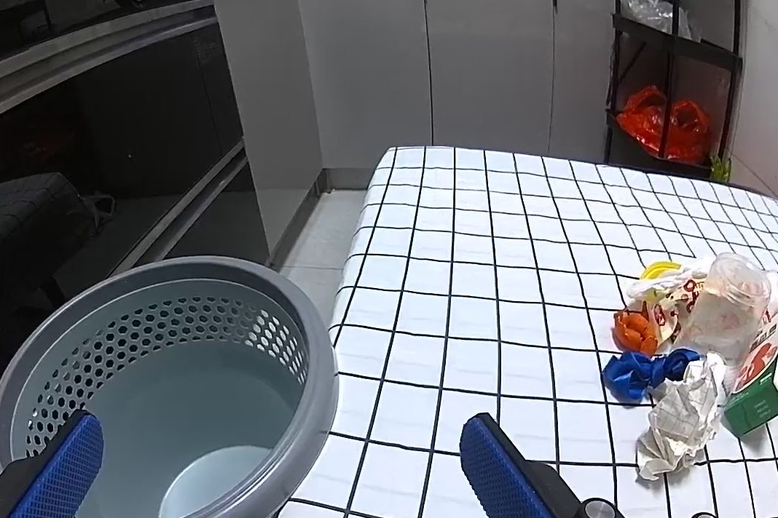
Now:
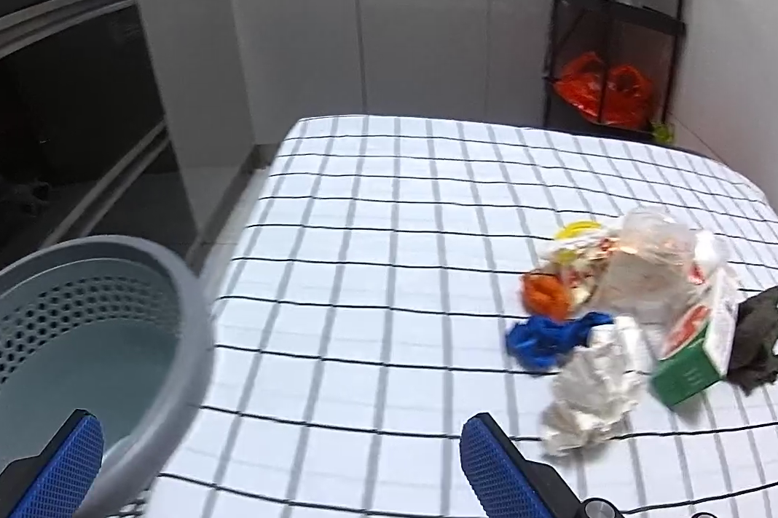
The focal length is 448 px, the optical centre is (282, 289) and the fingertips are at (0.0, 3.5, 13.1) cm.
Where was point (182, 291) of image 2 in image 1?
[302, 315]
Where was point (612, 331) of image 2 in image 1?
[703, 366]
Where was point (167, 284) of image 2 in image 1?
[278, 307]
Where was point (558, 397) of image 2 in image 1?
[654, 426]
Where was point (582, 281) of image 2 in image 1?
[668, 320]
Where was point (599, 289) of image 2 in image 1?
[682, 327]
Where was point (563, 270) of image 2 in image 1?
[650, 308]
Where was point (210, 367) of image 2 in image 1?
[335, 394]
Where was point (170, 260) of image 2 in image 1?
[286, 286]
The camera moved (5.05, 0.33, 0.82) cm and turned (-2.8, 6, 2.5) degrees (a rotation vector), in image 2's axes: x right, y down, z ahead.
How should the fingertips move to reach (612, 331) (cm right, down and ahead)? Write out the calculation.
Same point in image 1: (703, 366)
Lens distortion: too large to triangulate
Depth: about 17.2 cm
Right of the camera: about 15.9 cm
Down from the camera: about 2.0 cm
Offset = (right, down, depth) - fingertips = (15.9, 2.0, 17.2) - (0.0, 3.5, 13.1) = (15.9, -1.5, 4.1) cm
Is that point where the fingertips would close? no
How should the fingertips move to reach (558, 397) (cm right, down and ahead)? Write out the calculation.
Same point in image 1: (654, 426)
Lens distortion: too large to triangulate
Depth: about 19.4 cm
Right of the camera: about 14.2 cm
Down from the camera: about 5.5 cm
Offset = (right, down, depth) - fingertips = (14.2, 5.5, 19.4) - (0.0, 3.5, 13.1) = (14.2, 2.0, 6.3) cm
Is that point where the fingertips would close? no
